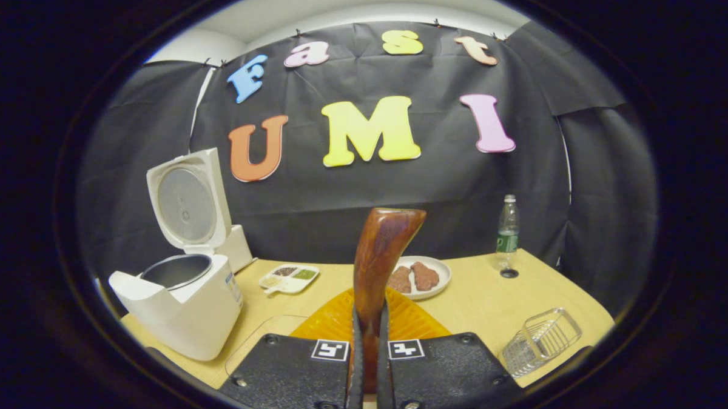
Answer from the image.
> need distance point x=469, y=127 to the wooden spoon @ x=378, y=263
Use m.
0.743 m
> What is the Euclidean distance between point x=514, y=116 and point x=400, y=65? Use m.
0.547 m
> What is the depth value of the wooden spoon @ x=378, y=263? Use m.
0.092 m
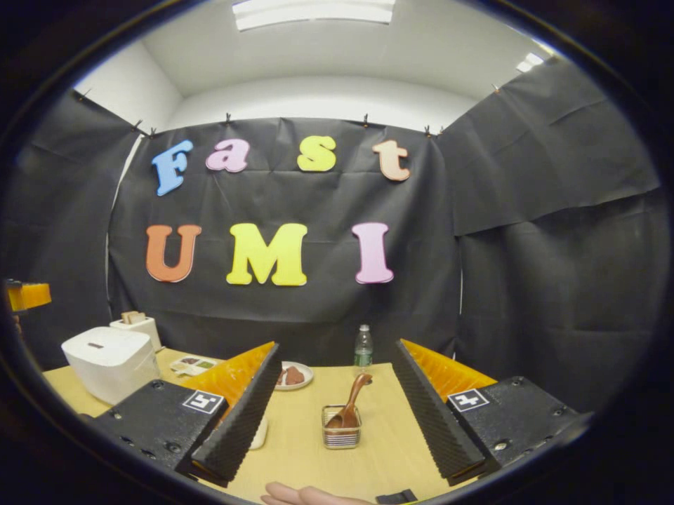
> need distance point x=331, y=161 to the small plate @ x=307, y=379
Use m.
1.094 m
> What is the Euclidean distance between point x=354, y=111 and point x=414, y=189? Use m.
0.789 m
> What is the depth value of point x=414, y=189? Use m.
1.058 m
